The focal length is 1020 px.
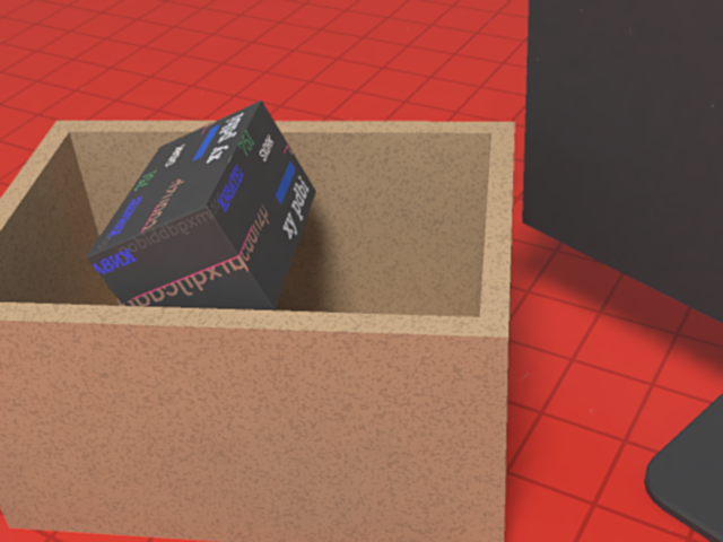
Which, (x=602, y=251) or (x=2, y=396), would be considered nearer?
(x=2, y=396)

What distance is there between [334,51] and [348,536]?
0.657 meters

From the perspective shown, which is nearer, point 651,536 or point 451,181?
point 651,536

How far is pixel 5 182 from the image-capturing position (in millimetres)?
946

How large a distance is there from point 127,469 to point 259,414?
9.7 cm

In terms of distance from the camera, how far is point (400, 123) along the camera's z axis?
2.099ft

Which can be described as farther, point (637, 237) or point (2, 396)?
point (637, 237)

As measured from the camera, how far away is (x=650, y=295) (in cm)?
75.3

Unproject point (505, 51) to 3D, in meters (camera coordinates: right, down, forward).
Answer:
(0.153, -0.233, 1.083)

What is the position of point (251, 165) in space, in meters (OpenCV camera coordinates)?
(-0.061, -0.058, 0.560)

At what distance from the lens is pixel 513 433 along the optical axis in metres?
0.656

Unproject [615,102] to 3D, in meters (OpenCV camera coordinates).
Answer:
(0.146, -0.097, 0.587)

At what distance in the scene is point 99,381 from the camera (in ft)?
1.745

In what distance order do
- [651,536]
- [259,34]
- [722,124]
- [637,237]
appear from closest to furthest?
[722,124]
[651,536]
[637,237]
[259,34]

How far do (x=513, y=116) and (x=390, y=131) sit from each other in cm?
36.8

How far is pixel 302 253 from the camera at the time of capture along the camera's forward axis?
70.1 cm

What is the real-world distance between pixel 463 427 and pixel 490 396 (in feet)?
0.086

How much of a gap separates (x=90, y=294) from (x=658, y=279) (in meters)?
0.377

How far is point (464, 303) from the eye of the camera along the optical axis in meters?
0.709

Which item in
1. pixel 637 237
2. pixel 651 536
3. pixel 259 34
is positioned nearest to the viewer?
pixel 651 536

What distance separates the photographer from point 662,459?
0.617 m

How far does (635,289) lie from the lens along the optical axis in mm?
759

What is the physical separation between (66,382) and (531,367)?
1.047 ft
